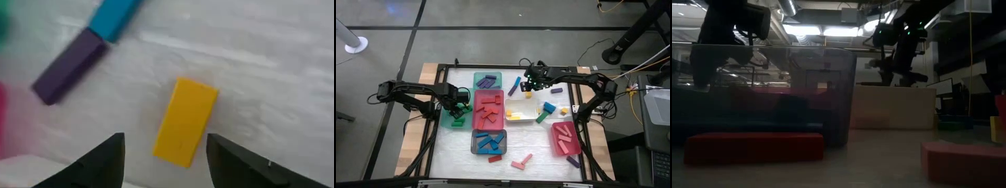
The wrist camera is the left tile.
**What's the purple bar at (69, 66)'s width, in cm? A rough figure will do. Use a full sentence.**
The purple bar at (69, 66) is approximately 3 cm in width.

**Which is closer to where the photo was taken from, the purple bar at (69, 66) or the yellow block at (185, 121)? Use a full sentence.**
Of the purple bar at (69, 66) and the yellow block at (185, 121), the camera is closer to the yellow block.

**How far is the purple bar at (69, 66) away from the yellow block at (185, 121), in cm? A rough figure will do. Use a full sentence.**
A string stretched from the purple bar at (69, 66) to the yellow block at (185, 121) would measure 11 cm.

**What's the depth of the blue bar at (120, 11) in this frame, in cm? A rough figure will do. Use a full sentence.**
Looking through the camera, the blue bar at (120, 11) is about 18 cm away.

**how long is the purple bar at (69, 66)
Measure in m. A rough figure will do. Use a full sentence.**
The estimated length of the purple bar at (69, 66) is 0.08 m.

